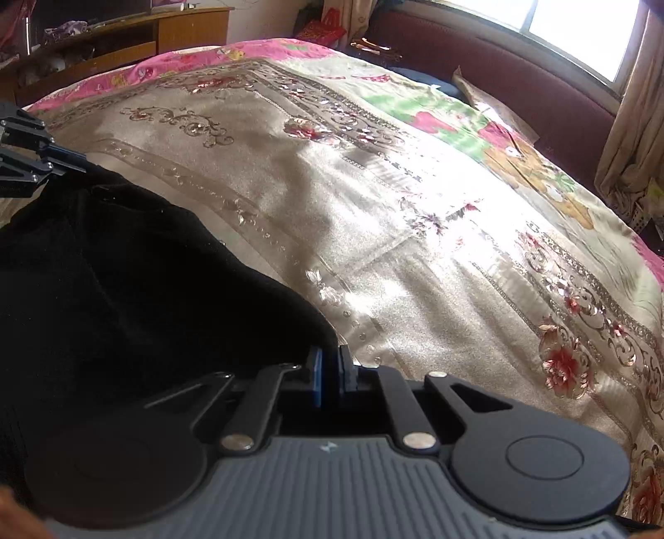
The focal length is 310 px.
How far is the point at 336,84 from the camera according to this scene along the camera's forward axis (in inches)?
23.74

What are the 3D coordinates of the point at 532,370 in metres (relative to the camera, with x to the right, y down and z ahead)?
(0.186, 0.084, 0.230)

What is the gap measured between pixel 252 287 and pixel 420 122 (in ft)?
1.78

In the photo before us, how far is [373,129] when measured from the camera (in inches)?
18.03

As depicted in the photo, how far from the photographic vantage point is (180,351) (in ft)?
0.50

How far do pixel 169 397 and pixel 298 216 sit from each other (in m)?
0.24

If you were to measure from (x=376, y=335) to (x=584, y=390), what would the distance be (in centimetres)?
23.7

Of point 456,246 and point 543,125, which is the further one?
point 543,125

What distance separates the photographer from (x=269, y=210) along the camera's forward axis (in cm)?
28.6

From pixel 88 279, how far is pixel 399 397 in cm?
19.0

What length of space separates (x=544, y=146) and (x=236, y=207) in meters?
1.74

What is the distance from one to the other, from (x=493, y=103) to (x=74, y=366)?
1.76 metres

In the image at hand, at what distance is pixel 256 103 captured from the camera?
43.5cm

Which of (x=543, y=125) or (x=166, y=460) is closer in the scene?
(x=166, y=460)

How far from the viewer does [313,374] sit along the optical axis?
3.92 inches

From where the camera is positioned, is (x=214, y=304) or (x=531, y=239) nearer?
(x=214, y=304)

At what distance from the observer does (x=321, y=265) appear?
0.835 feet

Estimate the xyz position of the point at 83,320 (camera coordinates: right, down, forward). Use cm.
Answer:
(-14.8, 2.5, 14.1)

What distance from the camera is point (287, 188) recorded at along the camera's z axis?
1.021 ft

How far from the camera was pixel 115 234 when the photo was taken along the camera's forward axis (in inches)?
6.82

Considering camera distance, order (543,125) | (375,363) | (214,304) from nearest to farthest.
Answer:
1. (214,304)
2. (375,363)
3. (543,125)

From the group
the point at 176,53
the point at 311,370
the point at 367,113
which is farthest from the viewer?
the point at 176,53

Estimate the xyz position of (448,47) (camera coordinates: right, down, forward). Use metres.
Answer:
(0.714, -1.391, 1.357)
